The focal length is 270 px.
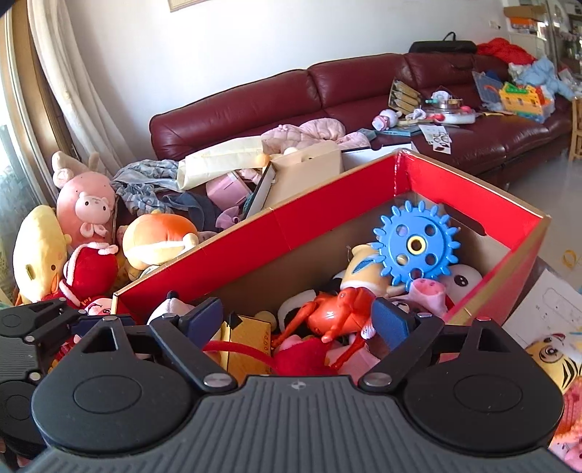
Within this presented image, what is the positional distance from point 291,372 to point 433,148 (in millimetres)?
1116

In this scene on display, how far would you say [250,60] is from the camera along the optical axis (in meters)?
1.323

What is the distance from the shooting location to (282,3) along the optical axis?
119.4 cm

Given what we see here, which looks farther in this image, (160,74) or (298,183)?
(160,74)

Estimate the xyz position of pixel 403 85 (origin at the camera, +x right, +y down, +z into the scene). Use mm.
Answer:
(648, -927, 1406)

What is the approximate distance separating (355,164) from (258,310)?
0.533 metres

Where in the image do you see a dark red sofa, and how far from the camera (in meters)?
(327, 91), 1.368 meters

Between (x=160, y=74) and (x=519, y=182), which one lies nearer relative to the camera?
(x=160, y=74)

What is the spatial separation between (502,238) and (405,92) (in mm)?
1470

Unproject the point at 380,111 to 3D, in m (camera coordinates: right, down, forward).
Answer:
(0.465, -0.709, 1.387)

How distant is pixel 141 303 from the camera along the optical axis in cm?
32.9

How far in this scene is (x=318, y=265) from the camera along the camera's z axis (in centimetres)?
43.5

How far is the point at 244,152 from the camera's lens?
2.848 feet

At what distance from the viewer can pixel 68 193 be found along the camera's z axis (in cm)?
65.0

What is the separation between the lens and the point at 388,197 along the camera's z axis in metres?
0.418

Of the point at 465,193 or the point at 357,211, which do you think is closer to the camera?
the point at 465,193

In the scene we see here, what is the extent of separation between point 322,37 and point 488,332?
181.6cm

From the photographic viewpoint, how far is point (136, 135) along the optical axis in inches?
51.28

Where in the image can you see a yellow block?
[247,340]
